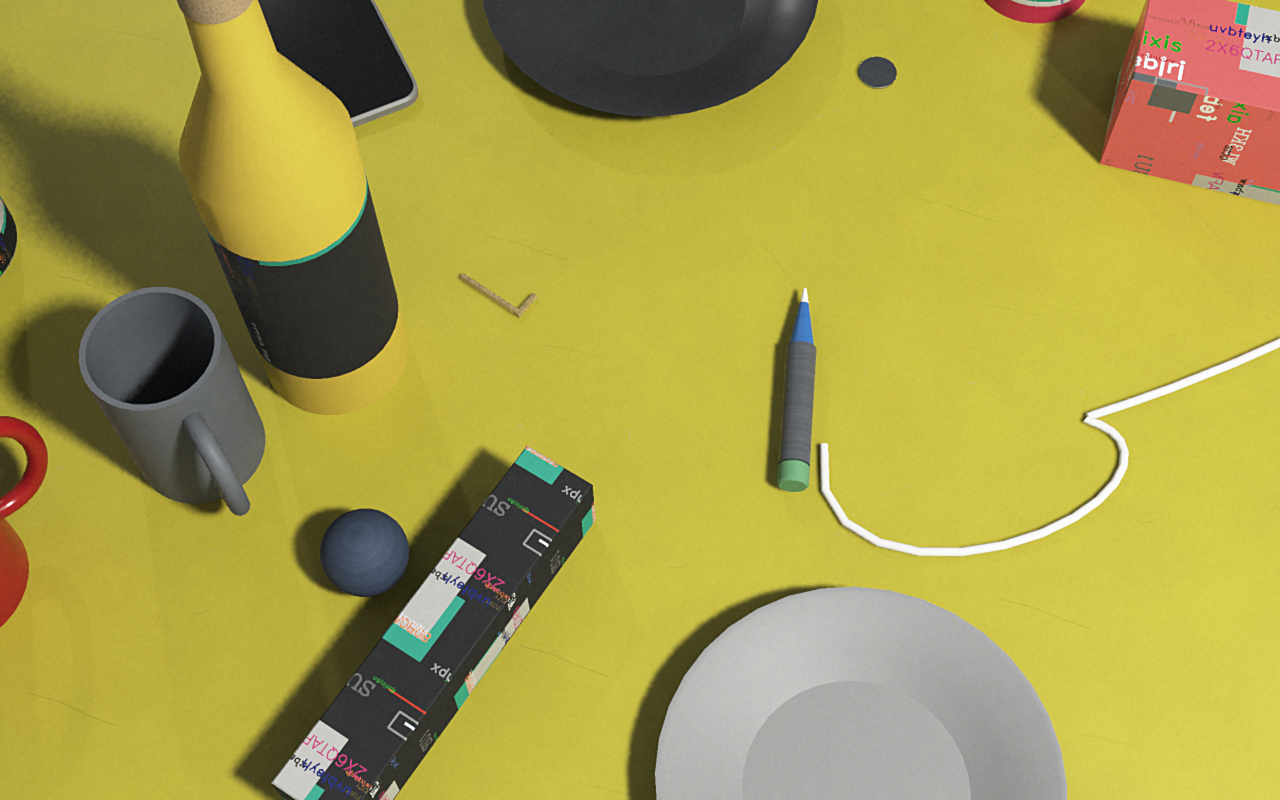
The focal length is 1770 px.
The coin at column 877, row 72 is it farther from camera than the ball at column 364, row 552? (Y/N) Y
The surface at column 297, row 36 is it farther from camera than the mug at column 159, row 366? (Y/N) Y
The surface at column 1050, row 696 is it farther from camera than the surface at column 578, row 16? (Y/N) N
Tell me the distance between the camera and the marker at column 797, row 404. 89.8 centimetres
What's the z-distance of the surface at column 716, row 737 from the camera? 82.4 centimetres
